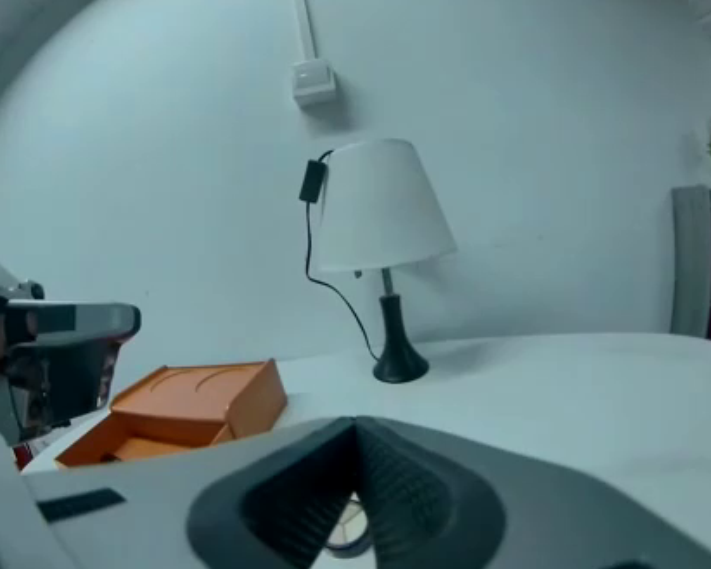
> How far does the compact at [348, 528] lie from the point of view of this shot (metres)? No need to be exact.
0.16 metres
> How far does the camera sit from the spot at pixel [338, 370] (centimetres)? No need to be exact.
48 centimetres
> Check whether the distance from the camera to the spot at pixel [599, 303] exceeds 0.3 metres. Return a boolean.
true
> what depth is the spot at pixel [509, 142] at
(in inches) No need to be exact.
19 inches
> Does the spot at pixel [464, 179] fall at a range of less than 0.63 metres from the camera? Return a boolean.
true
